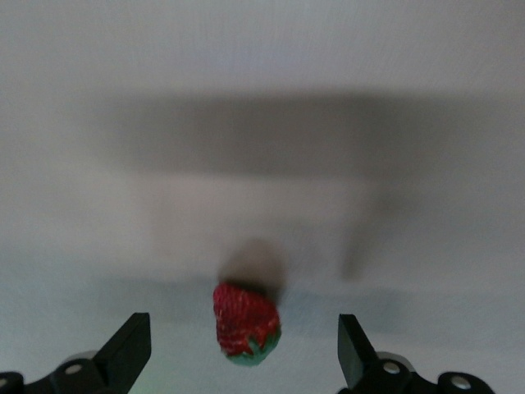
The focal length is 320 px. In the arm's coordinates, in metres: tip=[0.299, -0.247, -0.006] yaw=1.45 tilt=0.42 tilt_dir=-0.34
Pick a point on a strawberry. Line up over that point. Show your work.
Strawberry: at (244, 322)
Going straight down, the gripper lands at: (245, 320)
Error right in the picture ≈ 0.002 m
Error up in the picture ≈ 0.010 m
Picture right, in the arm's axes = (cos(yaw), sin(yaw)) = (cos(1.45), sin(1.45)) = (0.121, 0.993)
Picture up, in the arm's axes = (-sin(yaw), cos(yaw)) = (-0.993, 0.121)
Move = error right × picture right + error up × picture up = 0.002 × (0.121, 0.993) + 0.010 × (-0.993, 0.121) = (-0.010, 0.003) m
New position = tip + move = (0.299, -0.247) + (-0.010, 0.003) = (0.289, -0.244) m
Distance to move = √((-0.010)² + 0.003²) = 0.010 m
Lined up before moving (within 0.02 m)? 0.010 < 0.02, so yes
